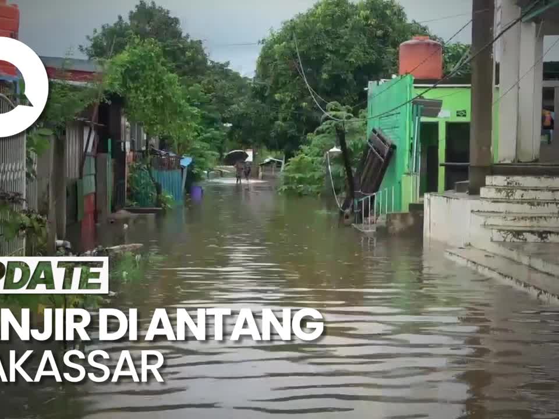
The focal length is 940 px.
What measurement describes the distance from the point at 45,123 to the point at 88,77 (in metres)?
3.78

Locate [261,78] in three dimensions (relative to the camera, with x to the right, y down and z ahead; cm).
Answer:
(-93, -663, 4770)

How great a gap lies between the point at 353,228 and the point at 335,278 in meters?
9.54

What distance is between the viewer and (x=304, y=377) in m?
7.28

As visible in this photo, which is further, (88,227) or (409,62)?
(409,62)

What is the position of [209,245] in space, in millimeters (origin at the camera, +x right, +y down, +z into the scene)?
(-1349, 694, 18327)

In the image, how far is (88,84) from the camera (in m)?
17.6

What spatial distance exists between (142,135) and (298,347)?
103ft

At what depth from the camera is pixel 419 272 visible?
14.2 meters

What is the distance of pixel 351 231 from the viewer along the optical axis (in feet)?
73.5

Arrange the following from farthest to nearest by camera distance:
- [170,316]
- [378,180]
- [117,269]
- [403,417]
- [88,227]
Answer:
1. [378,180]
2. [88,227]
3. [117,269]
4. [170,316]
5. [403,417]

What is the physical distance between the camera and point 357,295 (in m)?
11.8

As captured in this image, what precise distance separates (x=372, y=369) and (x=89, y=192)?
1584 cm

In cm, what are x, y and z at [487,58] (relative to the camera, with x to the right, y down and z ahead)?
(399, -290, 1807)

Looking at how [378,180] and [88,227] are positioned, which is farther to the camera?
[378,180]

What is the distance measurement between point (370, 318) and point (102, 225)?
13731 millimetres

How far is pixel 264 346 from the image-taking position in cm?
842

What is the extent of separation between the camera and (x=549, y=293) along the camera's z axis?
11.2m

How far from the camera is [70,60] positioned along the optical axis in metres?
17.1

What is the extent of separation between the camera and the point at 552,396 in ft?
22.4

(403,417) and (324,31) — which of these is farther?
(324,31)

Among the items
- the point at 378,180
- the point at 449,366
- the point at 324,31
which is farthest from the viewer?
the point at 324,31

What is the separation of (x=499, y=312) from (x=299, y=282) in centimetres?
341
